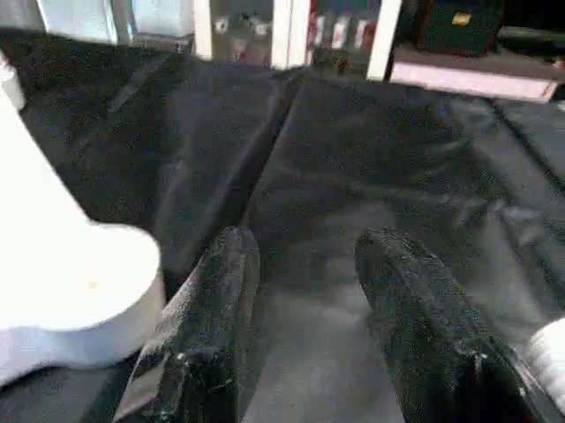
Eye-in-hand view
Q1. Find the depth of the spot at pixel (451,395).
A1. ~0.066 m.

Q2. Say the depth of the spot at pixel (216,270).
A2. ~0.089 m.

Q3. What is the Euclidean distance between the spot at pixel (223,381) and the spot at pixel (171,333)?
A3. ~0.014 m.

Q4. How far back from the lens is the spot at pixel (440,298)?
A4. ~0.074 m.

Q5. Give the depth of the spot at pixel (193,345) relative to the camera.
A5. ~0.068 m.

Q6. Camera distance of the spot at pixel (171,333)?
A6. ~0.071 m.

